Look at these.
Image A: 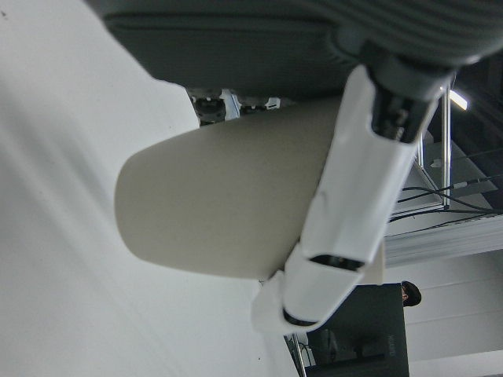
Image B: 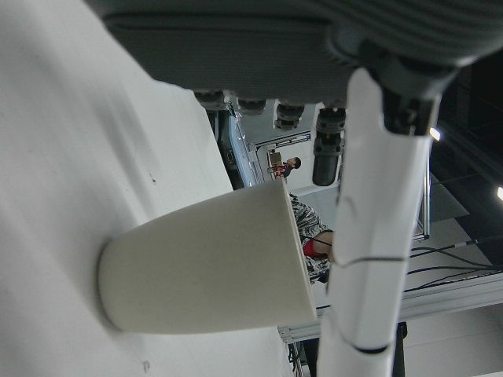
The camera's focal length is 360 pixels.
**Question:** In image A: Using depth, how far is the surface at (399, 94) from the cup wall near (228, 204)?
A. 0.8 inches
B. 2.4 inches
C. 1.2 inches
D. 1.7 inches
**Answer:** B

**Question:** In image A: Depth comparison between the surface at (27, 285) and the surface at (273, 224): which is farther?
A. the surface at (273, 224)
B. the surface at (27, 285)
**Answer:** B

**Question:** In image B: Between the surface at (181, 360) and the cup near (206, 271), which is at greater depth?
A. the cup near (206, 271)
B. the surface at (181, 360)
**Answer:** B

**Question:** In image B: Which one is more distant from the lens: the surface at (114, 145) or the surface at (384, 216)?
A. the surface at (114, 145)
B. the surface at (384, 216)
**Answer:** A

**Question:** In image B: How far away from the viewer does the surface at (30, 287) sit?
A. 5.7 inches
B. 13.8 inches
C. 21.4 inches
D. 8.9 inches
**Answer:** A

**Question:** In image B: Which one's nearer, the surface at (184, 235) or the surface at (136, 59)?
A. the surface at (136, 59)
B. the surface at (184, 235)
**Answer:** A

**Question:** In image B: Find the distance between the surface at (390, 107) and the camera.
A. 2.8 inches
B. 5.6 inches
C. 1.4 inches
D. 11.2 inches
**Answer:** A

